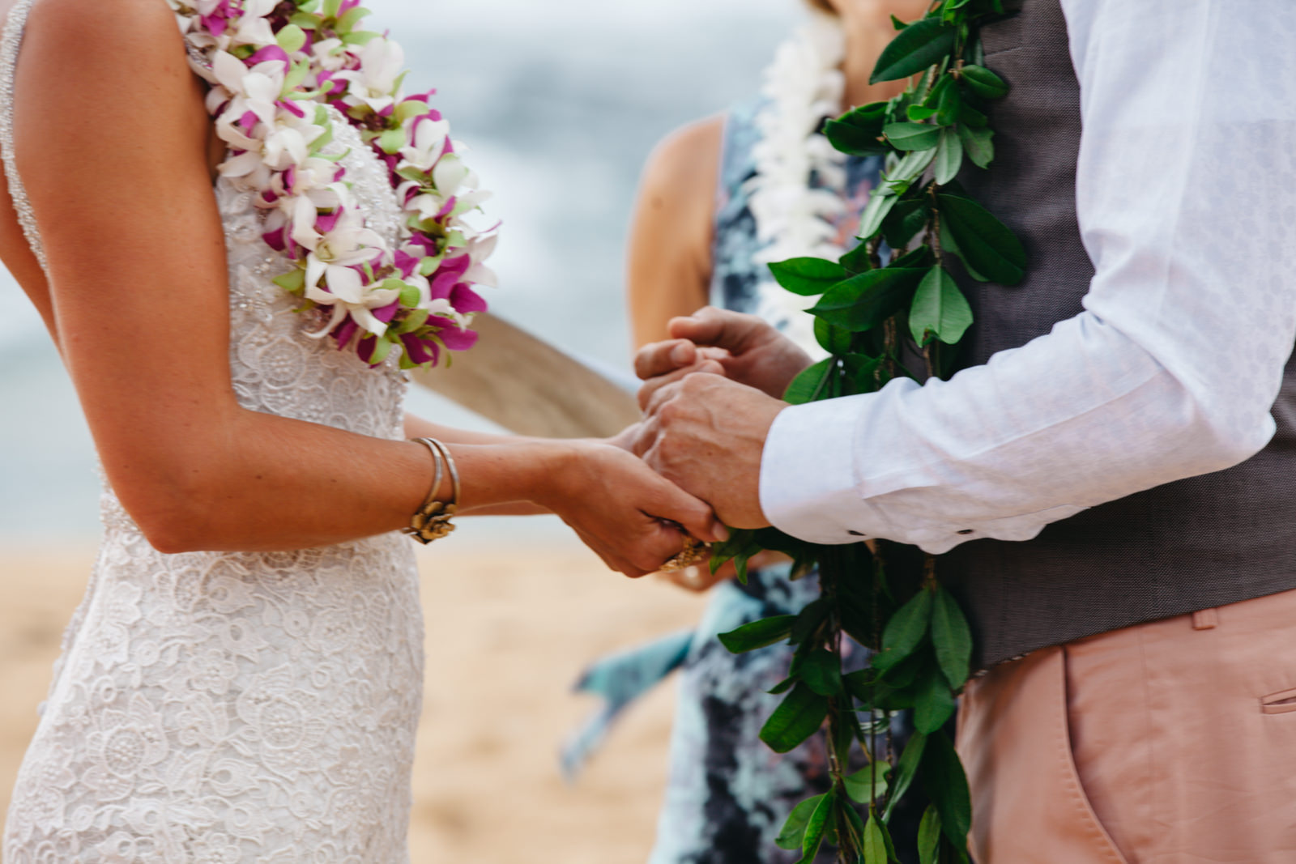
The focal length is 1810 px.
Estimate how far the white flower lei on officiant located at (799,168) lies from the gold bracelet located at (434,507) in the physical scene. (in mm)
645
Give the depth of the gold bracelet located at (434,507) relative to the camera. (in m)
1.04
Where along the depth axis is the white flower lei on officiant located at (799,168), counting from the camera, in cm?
156
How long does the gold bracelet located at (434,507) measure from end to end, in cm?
6
